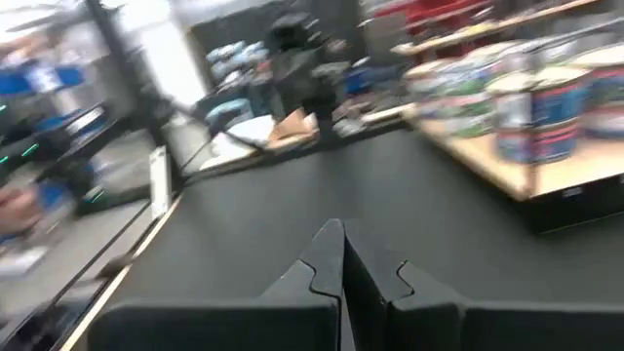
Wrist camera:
Please report the distance between the lens and point <371, 307>. Use millimeters.
=> Roughly 69mm.
Please identify which of point <334, 229> and point <409, 165> is nearest the camera.
=> Point <334, 229>.
How far apart are point <546, 233> and point <190, 85> in real space, point to point in millimeters?
=> Roughly 4667mm.
Estimate depth: point <190, 85>. Use millimeters.
=> Roughly 4349mm.
Give me the range from the camera to point <125, 75>. Use millimeters.
=> Roughly 630mm.
distance camera point <391, 240>
Use millimeters.
=> Roughly 364mm.
What's the range from the camera to point <546, 233> in millimeters?
=> Roughly 308mm.
